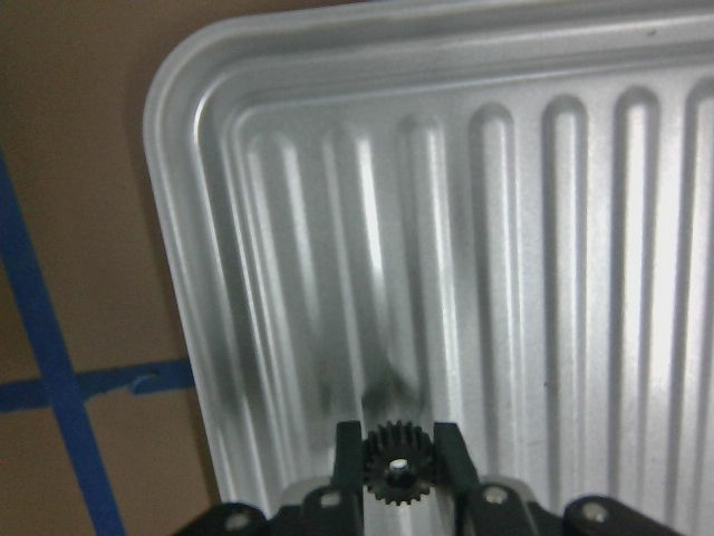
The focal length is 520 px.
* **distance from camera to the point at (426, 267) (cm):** 15
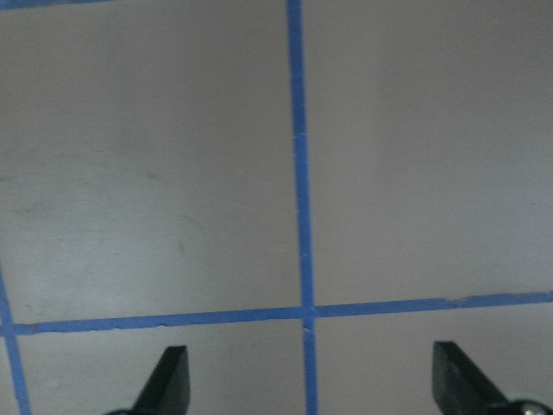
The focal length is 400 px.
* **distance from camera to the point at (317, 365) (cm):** 32
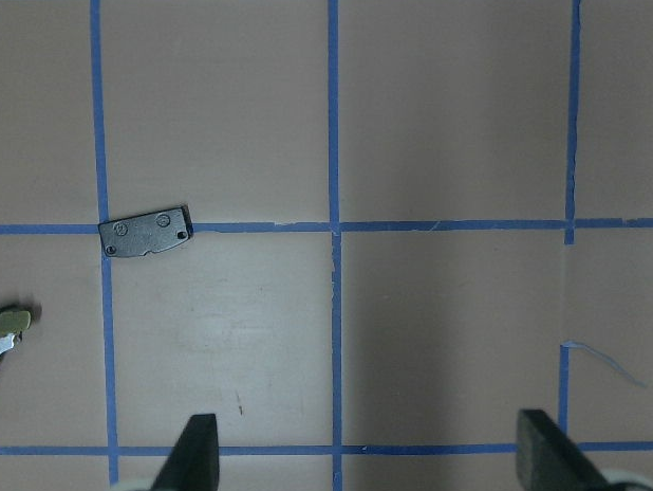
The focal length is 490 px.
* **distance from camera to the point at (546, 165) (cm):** 50
